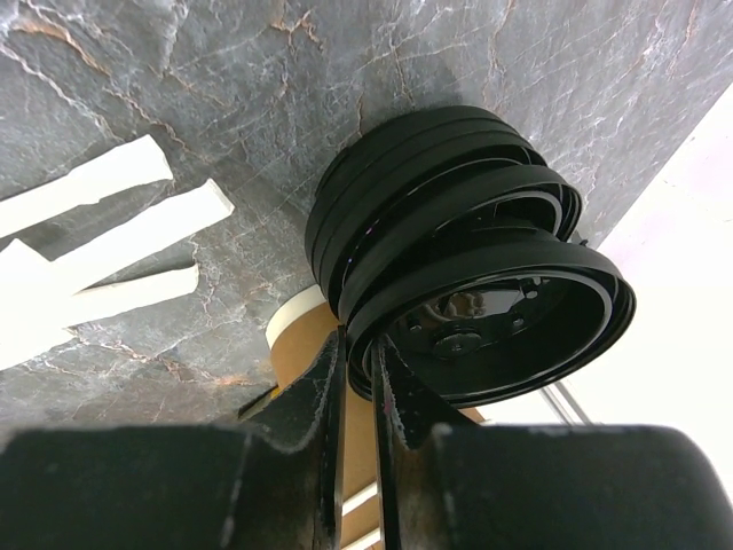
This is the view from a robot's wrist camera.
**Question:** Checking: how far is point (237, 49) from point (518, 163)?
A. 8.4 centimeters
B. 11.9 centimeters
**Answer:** A

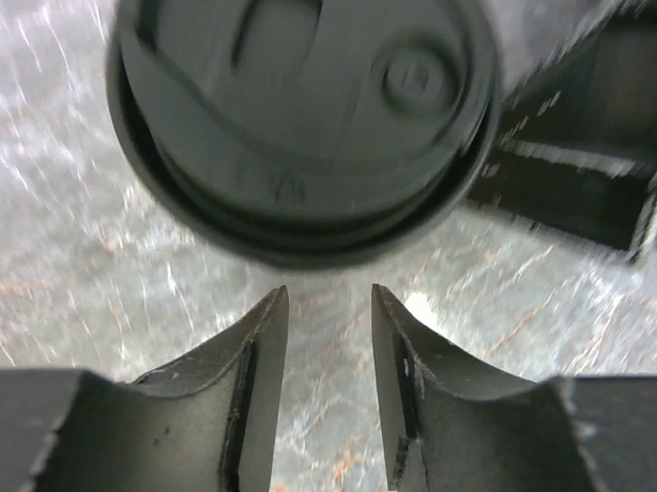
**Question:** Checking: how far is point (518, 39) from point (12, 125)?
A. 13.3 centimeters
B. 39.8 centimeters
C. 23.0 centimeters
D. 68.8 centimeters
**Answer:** C

